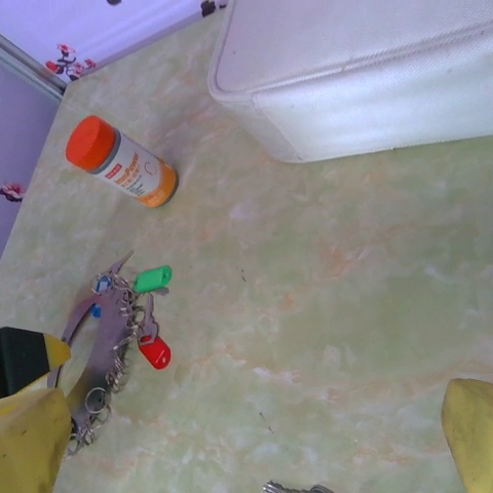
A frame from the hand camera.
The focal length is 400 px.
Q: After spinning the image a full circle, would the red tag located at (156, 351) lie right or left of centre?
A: Left.
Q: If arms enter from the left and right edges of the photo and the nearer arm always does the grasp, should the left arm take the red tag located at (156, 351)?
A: Yes.
